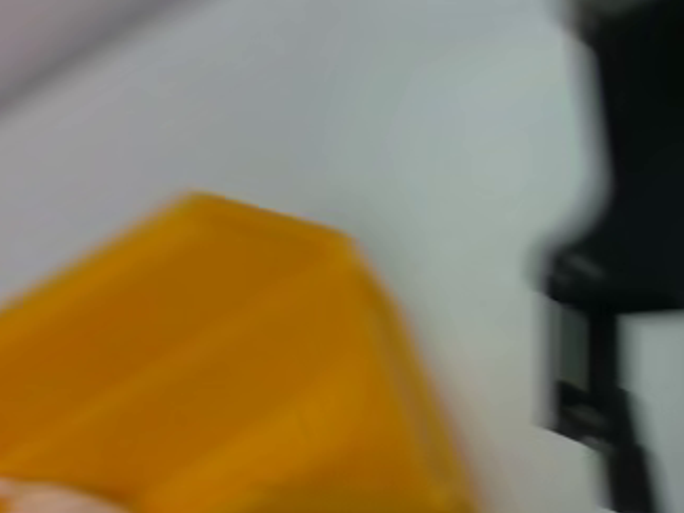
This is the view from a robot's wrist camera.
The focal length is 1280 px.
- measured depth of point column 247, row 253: 19.0 inches.
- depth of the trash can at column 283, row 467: 20.7 inches.
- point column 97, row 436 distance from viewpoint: 20.5 inches.
